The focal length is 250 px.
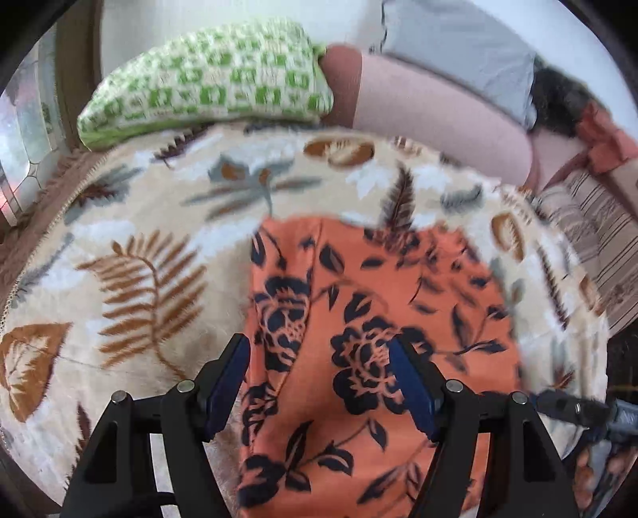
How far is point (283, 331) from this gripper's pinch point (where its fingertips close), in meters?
0.021

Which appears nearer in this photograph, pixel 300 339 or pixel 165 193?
pixel 300 339

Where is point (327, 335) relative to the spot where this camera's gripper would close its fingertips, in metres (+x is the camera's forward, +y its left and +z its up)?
(0.016, -0.007, -0.003)

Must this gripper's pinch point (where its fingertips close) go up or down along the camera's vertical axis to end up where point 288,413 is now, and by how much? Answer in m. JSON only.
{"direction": "down", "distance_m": 0.039}

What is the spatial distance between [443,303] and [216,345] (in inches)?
7.33

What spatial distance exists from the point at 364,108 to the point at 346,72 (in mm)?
107

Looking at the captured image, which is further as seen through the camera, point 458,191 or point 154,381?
point 458,191

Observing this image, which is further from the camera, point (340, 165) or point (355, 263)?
point (340, 165)

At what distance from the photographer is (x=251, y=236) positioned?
0.244 m

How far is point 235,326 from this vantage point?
18.3 centimetres

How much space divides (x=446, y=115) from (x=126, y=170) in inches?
28.42

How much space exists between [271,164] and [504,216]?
49.3 cm

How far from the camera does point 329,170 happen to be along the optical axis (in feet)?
1.158

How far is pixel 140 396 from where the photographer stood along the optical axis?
123 mm

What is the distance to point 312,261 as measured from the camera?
0.580 ft

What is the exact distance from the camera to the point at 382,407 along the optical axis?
0.131 m

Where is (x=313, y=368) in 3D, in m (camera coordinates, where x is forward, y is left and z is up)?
(0.132, 0.002, -0.054)

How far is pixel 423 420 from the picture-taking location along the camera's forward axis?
6.8cm

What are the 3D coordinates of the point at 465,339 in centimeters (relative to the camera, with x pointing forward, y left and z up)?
(17.1, -12.2, -5.4)

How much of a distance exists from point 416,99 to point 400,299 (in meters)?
0.565

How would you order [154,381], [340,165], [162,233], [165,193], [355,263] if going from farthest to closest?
[340,165] → [165,193] → [162,233] → [355,263] → [154,381]

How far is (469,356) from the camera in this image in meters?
0.163

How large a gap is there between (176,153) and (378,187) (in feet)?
1.094

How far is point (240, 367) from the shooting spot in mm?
97

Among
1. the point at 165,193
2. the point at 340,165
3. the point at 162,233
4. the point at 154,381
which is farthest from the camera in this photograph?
the point at 340,165

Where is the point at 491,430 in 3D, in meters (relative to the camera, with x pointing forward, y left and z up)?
(0.056, -0.061, -0.055)

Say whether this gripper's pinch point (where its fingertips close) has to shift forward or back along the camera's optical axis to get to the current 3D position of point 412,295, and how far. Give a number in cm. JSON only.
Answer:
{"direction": "forward", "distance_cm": 5.6}
